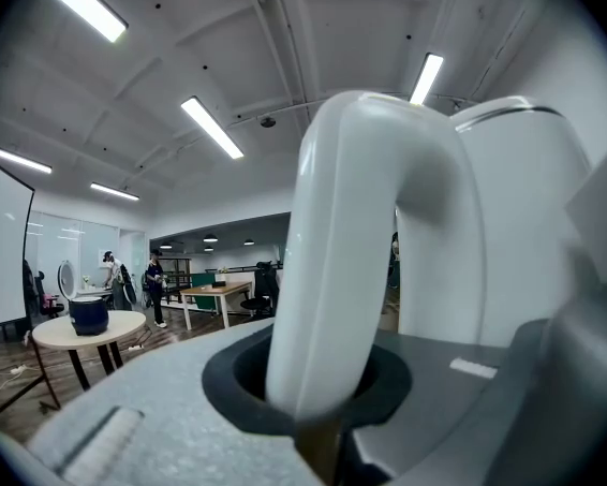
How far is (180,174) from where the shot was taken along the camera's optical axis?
349.9cm

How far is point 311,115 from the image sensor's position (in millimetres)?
2259

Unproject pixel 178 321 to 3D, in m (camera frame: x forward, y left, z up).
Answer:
(2.867, 2.761, -1.765)

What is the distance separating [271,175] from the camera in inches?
134.84

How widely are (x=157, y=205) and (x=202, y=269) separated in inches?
114.73

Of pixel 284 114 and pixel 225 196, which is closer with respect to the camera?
pixel 284 114

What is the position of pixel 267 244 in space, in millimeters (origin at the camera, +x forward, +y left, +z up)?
(5430, 1224, -39)

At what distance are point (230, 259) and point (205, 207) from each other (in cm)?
245.5

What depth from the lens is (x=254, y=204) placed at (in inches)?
135.45

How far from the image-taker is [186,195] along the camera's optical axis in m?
3.761

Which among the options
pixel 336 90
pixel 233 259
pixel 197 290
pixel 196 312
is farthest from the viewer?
pixel 233 259

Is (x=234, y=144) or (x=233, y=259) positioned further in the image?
(x=233, y=259)

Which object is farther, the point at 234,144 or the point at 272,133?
the point at 272,133

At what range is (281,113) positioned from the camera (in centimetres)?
230.9

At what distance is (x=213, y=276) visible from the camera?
3467 mm

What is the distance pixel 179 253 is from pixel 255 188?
419.7 centimetres

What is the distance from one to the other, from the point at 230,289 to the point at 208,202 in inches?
93.12

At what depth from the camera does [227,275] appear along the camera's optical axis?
3306 millimetres

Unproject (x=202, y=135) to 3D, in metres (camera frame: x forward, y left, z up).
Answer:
(2.544, 2.020, 2.142)

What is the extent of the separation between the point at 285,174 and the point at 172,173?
10.157ft

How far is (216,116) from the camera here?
2.153 m

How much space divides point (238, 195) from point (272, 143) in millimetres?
1411

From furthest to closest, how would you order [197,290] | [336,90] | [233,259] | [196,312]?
1. [233,259]
2. [196,312]
3. [197,290]
4. [336,90]
